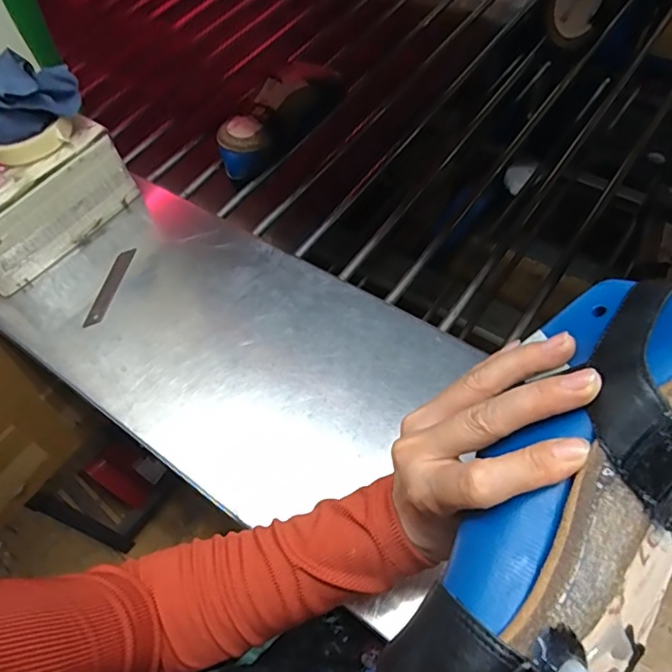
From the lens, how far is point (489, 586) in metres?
0.20

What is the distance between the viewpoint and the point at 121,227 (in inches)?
25.10

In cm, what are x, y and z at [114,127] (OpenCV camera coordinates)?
(-32.3, -30.5, 77.5)

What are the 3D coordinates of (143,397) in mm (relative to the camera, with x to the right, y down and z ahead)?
(-177, 57, 488)

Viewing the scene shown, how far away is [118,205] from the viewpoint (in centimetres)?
62.4

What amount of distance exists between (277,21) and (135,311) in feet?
2.05

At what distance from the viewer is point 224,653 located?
0.33 m

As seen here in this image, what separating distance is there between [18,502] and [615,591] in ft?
2.94

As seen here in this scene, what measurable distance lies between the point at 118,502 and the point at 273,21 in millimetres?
1116

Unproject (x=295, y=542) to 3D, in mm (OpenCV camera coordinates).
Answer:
(-24, 123, 316)

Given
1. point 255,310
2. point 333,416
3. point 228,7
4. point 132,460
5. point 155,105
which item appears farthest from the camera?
point 132,460

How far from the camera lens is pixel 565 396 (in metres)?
0.21

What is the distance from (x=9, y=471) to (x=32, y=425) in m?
0.08

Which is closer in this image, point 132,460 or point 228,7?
point 228,7

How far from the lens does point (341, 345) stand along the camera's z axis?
1.613ft

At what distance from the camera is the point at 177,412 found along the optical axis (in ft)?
1.56

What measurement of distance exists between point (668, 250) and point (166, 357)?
1.584ft

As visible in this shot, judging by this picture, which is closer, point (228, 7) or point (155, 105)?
point (155, 105)

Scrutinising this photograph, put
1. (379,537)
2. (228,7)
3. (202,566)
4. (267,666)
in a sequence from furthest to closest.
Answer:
(228,7)
(267,666)
(202,566)
(379,537)

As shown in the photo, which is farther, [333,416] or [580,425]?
[333,416]

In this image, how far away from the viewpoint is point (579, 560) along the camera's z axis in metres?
0.19

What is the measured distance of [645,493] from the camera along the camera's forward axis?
19.2cm

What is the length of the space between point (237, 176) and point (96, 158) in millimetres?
170
